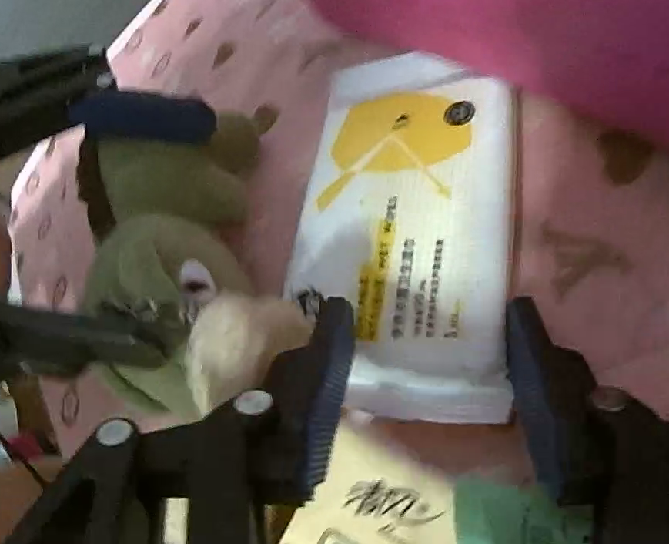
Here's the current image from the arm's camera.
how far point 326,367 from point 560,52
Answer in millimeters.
105 mm.
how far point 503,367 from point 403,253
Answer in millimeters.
48 mm.
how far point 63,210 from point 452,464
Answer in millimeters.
300 mm.
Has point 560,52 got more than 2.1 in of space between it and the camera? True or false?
True.
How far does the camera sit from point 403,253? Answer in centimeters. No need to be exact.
14 cm.
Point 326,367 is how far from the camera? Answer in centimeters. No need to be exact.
10 cm.
